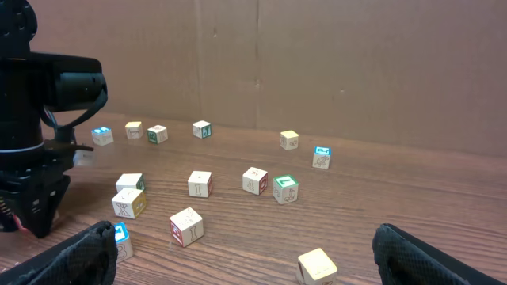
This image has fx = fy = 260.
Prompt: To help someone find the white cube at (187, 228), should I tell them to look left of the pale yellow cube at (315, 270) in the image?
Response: yes

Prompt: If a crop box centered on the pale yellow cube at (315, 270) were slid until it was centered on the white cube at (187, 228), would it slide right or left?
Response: left

